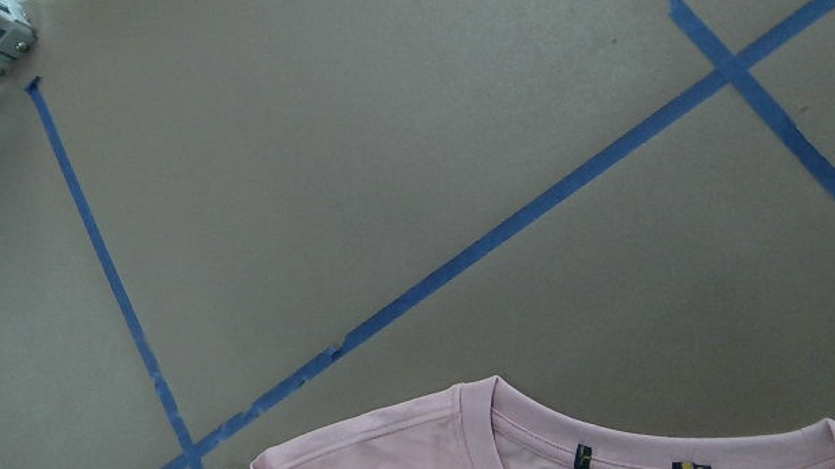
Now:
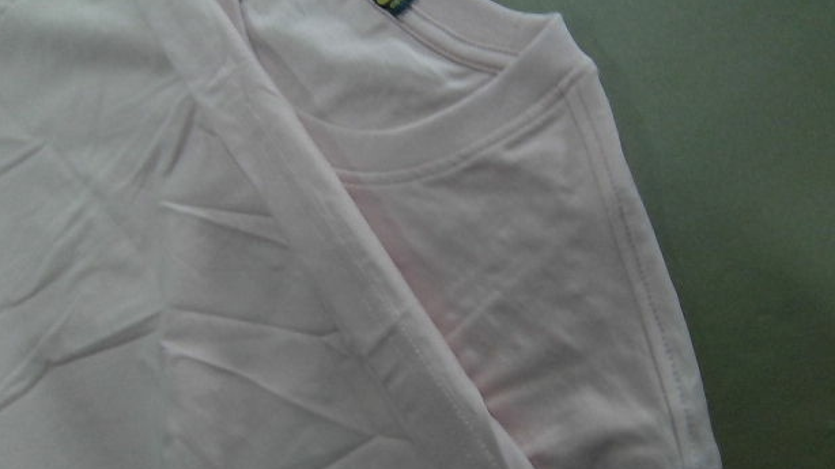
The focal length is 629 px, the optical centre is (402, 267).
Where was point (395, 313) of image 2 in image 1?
out of view
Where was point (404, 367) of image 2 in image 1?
out of view
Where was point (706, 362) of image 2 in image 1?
out of view
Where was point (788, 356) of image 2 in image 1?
out of view
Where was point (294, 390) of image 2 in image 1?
out of view
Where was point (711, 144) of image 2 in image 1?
out of view
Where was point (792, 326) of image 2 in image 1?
out of view
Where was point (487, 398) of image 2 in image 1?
out of view
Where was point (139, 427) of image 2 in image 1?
out of view
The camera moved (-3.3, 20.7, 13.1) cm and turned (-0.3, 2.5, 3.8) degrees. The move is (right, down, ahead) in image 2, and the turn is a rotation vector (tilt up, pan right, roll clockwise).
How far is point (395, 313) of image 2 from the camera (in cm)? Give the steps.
Same point in image 1: out of view, so can't triangulate
Estimated depth ≈ 22.4 cm
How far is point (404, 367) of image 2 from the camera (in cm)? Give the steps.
Same point in image 1: out of view, so can't triangulate
Estimated depth ≈ 22.1 cm
